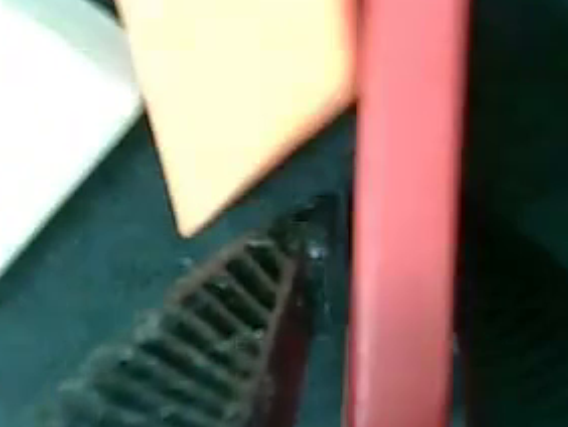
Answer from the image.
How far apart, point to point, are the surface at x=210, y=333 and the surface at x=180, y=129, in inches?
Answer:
That's roughly 1.0in.
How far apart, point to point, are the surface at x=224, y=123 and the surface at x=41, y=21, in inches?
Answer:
That's roughly 1.0in.
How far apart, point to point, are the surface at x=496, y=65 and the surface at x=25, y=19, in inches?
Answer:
That's roughly 2.2in.
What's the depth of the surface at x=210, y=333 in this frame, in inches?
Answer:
The camera is 4.2in from the surface at x=210, y=333.
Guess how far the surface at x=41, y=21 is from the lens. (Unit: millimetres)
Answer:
113mm, roughly.
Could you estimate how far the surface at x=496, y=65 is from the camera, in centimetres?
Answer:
Looks like 10.8cm.
